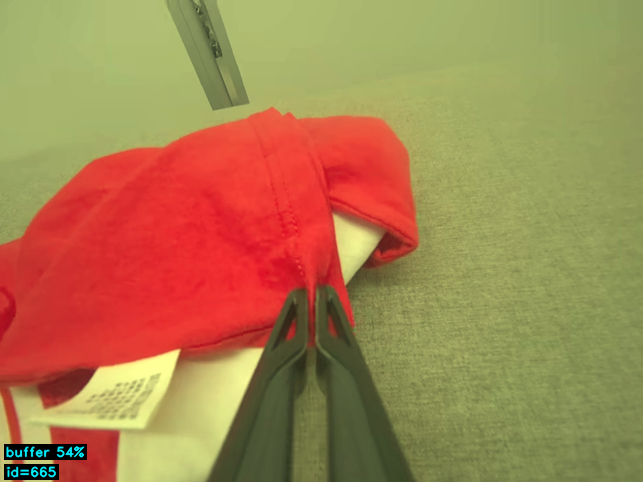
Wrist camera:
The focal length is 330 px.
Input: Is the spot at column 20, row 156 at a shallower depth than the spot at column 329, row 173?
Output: no
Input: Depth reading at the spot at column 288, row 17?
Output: In camera coordinates, the spot at column 288, row 17 has a depth of 521 mm.
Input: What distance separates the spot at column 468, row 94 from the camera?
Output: As far as I can tell, the spot at column 468, row 94 is 259 mm from the camera.
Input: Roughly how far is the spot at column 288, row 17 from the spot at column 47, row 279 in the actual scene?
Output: The estimated distance from the spot at column 47, row 279 to the spot at column 288, row 17 is 541 mm.
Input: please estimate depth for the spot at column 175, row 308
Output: From the viewpoint of this photo, the spot at column 175, row 308 is 109 mm away.
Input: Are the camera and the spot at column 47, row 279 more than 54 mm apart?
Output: yes
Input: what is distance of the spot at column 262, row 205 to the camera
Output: In camera coordinates, the spot at column 262, row 205 has a depth of 121 mm.
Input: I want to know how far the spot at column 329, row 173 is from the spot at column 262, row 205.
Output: Measured in 3D, the distance from the spot at column 329, row 173 to the spot at column 262, row 205 is 30 mm.
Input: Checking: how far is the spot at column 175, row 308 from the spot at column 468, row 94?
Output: The spot at column 175, row 308 and the spot at column 468, row 94 sit about 256 mm from each other.
